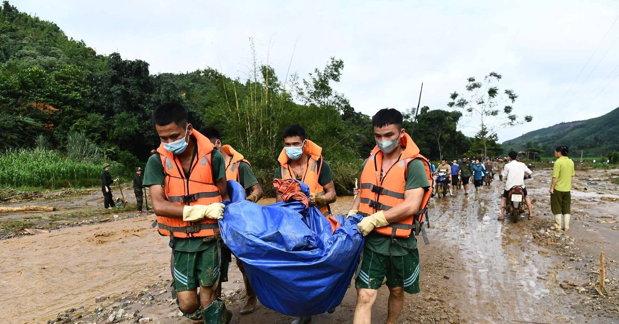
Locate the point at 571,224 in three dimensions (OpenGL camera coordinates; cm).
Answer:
(593, -141, -822)

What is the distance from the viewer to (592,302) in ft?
13.0

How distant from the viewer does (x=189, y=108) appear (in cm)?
2539

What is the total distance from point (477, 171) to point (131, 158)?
68.5 ft

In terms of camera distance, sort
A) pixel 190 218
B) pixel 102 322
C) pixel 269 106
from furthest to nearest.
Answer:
pixel 269 106 > pixel 102 322 > pixel 190 218

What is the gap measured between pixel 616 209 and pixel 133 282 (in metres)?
12.8

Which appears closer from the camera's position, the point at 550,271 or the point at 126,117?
the point at 550,271

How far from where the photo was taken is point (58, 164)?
57.8 feet

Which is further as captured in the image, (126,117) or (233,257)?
(126,117)

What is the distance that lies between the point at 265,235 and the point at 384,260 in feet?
3.25

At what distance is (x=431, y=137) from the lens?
135 ft

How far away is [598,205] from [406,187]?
12.1 meters

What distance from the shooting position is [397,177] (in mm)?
2758

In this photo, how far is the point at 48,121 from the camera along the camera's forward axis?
75.6 feet

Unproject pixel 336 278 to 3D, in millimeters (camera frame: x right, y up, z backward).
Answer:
(190, -813, -2533)

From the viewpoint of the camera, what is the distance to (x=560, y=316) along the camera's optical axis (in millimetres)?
3621

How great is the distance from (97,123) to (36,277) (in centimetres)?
2108

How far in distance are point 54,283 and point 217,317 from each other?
381 cm

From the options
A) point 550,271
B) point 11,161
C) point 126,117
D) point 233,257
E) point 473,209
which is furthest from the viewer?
point 126,117

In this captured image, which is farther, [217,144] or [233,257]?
[233,257]

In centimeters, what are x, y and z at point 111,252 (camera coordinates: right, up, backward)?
(-363, -167, -668)

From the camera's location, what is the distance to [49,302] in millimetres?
4441

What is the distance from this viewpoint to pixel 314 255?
7.84ft
